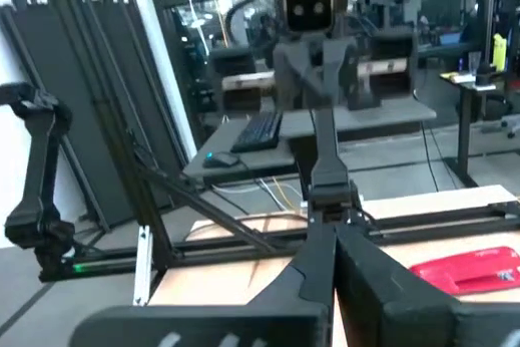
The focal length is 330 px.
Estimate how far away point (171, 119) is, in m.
3.200
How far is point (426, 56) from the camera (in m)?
3.256
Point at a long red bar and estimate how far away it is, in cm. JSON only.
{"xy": [471, 270], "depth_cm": 49.0}
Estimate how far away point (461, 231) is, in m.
0.625
